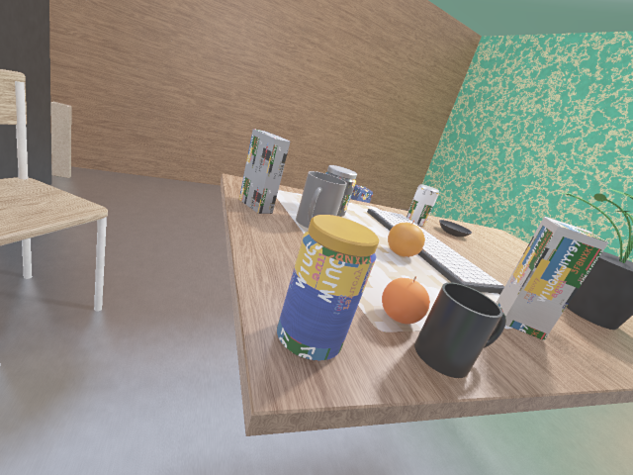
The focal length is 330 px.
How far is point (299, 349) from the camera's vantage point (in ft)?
1.119

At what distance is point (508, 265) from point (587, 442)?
4.047 feet

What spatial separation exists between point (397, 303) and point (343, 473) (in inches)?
35.24

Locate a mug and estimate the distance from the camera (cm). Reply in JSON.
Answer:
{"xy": [459, 330], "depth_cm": 37.1}

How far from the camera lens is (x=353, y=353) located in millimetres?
380

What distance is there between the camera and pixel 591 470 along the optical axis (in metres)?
1.337

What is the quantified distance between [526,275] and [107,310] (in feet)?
5.057

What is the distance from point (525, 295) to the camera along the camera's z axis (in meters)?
0.537

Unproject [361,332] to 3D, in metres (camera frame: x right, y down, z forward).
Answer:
(0.058, 0.124, 0.422)

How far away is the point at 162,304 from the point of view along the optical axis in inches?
60.55

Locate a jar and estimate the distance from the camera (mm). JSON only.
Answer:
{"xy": [326, 286], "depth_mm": 312}

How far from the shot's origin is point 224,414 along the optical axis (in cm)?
111.5

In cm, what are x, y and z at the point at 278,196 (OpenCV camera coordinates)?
(-10.6, -11.4, 90.3)

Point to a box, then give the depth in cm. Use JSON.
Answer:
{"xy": [263, 171], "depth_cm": 70.4}

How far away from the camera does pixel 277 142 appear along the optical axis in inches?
26.65

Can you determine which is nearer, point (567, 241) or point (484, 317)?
point (484, 317)

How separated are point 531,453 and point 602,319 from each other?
101.3cm

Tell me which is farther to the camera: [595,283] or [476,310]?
[595,283]

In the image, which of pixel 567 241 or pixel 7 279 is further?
pixel 7 279

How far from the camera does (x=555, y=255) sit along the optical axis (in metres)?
0.508
